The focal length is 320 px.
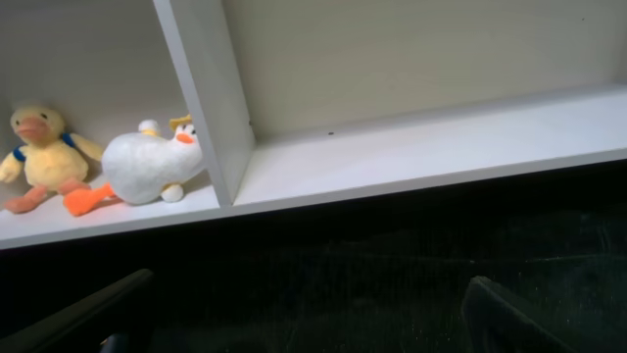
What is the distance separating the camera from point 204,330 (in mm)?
303

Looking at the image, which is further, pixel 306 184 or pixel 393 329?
pixel 306 184

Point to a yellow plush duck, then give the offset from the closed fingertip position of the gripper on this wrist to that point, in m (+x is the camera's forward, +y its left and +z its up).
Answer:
[39,147], offset (0.291, 0.334, 0.070)

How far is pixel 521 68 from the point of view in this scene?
448mm

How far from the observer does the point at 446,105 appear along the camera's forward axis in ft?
1.54

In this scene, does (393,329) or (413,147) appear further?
(413,147)

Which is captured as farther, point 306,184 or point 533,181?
point 533,181

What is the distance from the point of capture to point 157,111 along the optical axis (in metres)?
0.44

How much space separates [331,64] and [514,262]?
32.0 centimetres

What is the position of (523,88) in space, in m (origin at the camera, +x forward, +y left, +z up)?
(0.460, -0.306, 0.131)

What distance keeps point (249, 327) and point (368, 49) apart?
36.6cm

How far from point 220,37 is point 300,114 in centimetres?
15.0

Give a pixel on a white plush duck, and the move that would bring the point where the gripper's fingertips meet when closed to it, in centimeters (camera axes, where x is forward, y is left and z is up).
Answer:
(147, 167), offset (22.5, 16.7, 4.3)

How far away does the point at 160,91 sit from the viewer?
42.7 cm

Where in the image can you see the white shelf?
(411, 157)

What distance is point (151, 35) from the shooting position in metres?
0.40

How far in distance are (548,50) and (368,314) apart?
1.420 ft

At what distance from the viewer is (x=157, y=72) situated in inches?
16.40

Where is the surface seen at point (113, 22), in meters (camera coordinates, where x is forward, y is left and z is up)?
(0.389, 0.243, 0.193)

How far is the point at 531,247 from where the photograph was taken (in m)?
0.32
